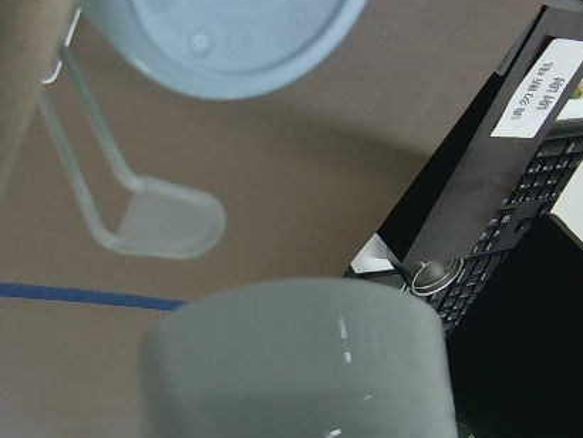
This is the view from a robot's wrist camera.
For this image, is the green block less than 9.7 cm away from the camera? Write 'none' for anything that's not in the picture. none
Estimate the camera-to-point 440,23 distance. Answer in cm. Looks like 36.6 cm.
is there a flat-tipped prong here Yep.
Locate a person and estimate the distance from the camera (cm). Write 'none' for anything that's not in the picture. none
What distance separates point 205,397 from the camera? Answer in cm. Around 12.2 cm.
